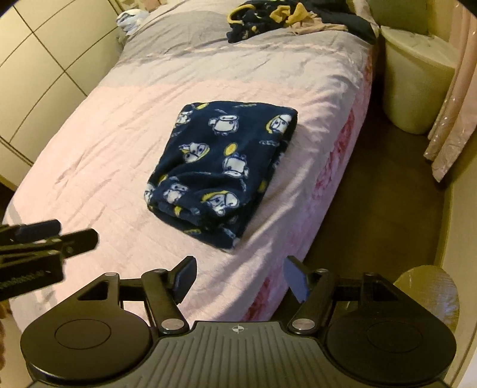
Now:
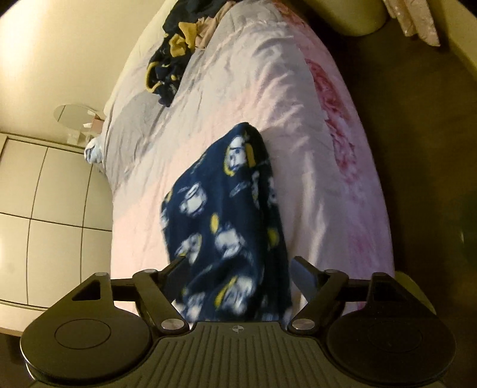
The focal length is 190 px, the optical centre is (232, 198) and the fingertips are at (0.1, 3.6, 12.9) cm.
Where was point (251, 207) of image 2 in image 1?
[267, 159]
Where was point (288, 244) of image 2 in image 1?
[264, 198]
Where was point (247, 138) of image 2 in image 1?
[291, 119]
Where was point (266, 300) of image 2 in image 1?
[235, 219]
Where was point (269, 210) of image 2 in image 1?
[270, 169]
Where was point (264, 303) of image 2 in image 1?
[233, 222]
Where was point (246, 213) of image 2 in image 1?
[262, 160]
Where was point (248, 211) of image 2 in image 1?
[264, 160]
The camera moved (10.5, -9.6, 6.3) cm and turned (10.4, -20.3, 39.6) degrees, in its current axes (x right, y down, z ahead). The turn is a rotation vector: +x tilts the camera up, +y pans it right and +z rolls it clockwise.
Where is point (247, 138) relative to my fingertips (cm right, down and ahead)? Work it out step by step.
In image 1: (291, 119)
Lens distortion: significant, but it mostly cancels in the depth
Corrected for the turn = (291, 119) rotated by (-10.4, 20.3, -39.6) degrees = (302, 105)
Parallax in x = 302 − 247 = 55 px
Pixels from centre = 302 − 232 = 70 px
Depth = (focal length × move right − pixels from centre × move ahead) ÷ parallax = (190 × 10.5 − 70 × 6.3) ÷ 55 = (1995 − 441) ÷ 55 = 1554 ÷ 55 = 28.3 cm
Right of the camera ≈ 2.3 cm
Down from the camera ≈ -9.2 cm
From the fingertips = (right, down, depth) − fingertips = (2.3, -9.2, 28.3) − (0.1, 3.6, 12.9) = (2.2, -12.8, 15.4) cm
Between the fingers? no
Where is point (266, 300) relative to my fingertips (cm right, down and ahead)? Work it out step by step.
In image 1: (235, 219)
Lens distortion: too large to triangulate
Depth by eye ≈ 23.7 cm
Right of the camera ≈ 4.8 cm
Down from the camera ≈ 14.4 cm
From the fingertips = (right, down, depth) − fingertips = (4.8, 14.4, 23.7) − (0.1, 3.6, 12.9) = (4.7, 10.8, 10.8) cm
Between the fingers? no
